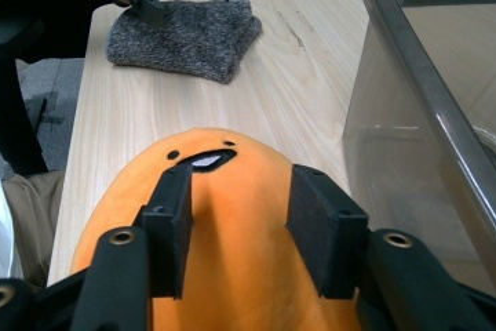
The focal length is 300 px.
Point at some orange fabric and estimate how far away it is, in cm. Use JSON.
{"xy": [244, 228], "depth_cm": 9.8}
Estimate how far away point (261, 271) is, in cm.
9.3
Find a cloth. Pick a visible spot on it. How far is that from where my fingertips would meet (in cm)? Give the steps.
Where the fingertips would meet: at (235, 183), depth: about 11.2 cm
Cloth: at (186, 35), depth: about 32.1 cm
Ahead = object depth - fingertip depth = 32.1 - 11.2 = 20.9 cm
Right of the fingertips: about -3.6 cm
Down from the fingertips: about -14.6 cm
Distance = sqrt(ahead^2 + right^2 + down^2) = sqrt(20.9^2 + (-3.6)^2 + (-14.6)^2) = 25.7 cm
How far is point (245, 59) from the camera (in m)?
0.35
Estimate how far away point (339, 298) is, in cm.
7.6
